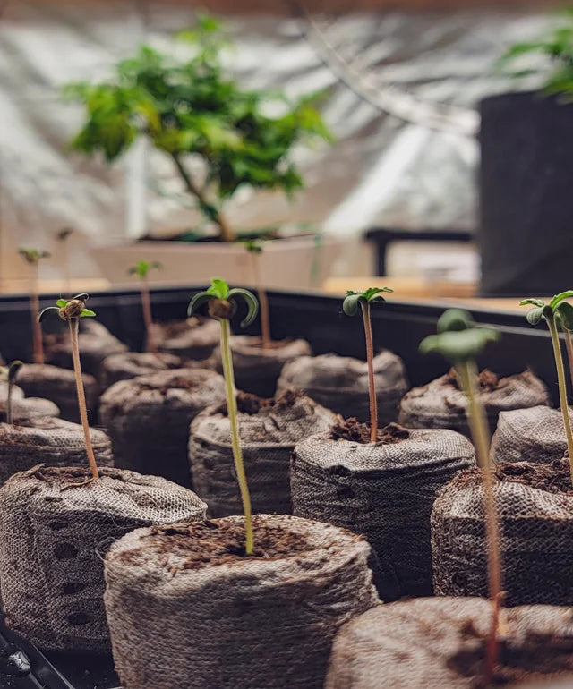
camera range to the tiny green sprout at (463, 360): 20cm
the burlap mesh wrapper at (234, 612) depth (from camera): 22cm
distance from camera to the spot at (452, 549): 24cm
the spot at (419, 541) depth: 28cm
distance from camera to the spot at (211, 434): 32cm
